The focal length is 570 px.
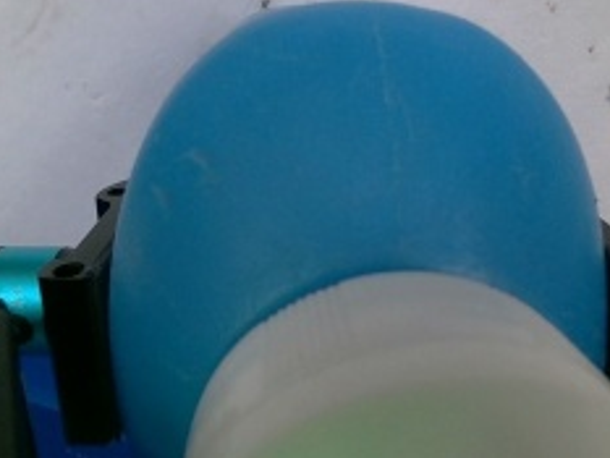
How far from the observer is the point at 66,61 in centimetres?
20.0

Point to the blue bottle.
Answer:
[362, 179]

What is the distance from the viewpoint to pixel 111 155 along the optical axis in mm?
212

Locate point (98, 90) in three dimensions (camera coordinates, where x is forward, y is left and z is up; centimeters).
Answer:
(20.4, 7.6, 5.1)

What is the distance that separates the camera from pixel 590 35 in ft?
0.69

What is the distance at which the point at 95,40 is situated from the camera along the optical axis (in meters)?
0.20

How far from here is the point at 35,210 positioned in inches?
8.54

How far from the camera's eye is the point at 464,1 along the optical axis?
20.4 centimetres

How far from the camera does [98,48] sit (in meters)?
0.20

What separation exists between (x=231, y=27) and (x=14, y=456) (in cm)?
17.1

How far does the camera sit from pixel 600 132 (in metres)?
0.23

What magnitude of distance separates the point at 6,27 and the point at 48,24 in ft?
0.05

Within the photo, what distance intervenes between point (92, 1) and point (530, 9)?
0.519 feet

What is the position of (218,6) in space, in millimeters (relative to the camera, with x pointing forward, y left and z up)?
(198, 31, 80)
